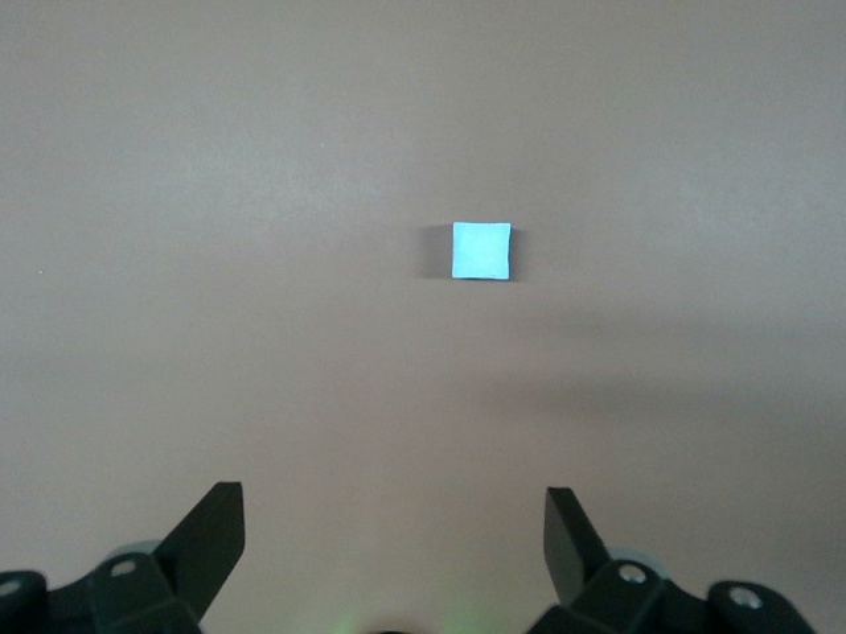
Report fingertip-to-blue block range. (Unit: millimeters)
424

